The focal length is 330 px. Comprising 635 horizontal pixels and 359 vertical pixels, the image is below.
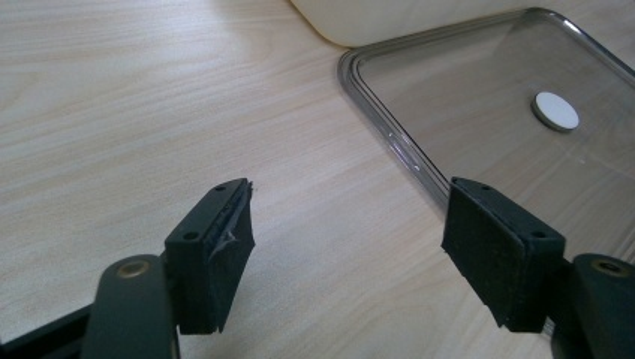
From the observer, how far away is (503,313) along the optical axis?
73 millimetres

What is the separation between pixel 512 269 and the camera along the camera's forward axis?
0.070 metres

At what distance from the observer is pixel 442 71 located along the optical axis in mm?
240

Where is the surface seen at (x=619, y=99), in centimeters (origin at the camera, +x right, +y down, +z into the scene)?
(27.7, -7.4, 29.6)

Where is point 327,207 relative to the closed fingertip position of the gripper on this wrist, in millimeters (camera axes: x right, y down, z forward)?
(-5, 6, 44)

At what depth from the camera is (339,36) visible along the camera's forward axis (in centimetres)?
21.0

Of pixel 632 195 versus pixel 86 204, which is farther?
pixel 632 195

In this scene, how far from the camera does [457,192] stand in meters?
0.092

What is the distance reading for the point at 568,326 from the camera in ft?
0.204

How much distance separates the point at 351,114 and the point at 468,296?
0.114 metres

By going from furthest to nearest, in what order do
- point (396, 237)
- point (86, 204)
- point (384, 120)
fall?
point (384, 120) → point (396, 237) → point (86, 204)

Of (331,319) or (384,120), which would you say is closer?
(331,319)

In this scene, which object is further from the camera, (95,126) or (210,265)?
(95,126)

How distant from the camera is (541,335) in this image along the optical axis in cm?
15.2

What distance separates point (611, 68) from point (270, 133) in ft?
1.201

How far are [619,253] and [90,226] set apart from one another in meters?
0.278

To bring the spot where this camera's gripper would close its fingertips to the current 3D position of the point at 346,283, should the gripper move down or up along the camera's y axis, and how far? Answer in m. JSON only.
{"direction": "down", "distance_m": 0.038}

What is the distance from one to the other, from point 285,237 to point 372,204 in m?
0.048

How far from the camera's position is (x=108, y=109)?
0.498ft

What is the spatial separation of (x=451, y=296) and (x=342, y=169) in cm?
8.0

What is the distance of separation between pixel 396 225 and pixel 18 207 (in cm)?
15.8

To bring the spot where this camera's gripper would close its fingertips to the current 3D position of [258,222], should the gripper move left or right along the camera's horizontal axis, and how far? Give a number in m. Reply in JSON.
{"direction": "left", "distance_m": 0.036}

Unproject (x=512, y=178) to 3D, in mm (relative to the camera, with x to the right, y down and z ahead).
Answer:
(121, -1, 201)

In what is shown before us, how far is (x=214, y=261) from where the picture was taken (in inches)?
2.80

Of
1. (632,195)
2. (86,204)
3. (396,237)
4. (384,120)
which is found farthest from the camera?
(632,195)

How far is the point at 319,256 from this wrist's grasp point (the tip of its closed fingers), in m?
0.042

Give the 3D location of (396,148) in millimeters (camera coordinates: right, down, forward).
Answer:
(45, -18, 187)
